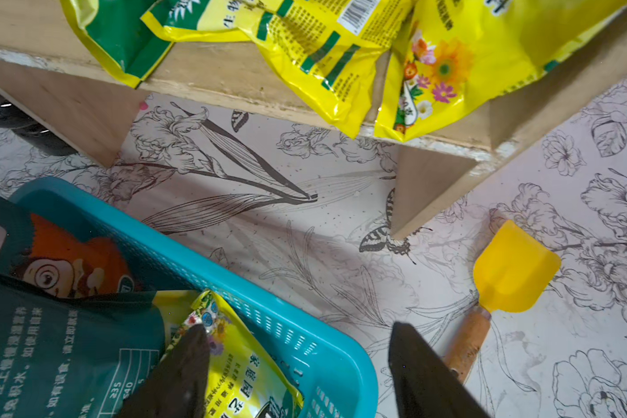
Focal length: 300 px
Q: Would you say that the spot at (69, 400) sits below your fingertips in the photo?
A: Yes.
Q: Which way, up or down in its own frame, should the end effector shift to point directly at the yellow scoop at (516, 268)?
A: To aim directly at the yellow scoop at (516, 268), the end effector must shift, in its own frame, down.
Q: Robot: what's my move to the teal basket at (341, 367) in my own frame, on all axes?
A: 30 mm to the right, 152 mm down and 89 mm forward to reach the teal basket at (341, 367).
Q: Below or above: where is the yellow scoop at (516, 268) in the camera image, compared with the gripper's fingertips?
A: The yellow scoop at (516, 268) appears above the gripper's fingertips in the camera image.
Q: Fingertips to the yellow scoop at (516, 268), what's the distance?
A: 350 mm from the fingertips.
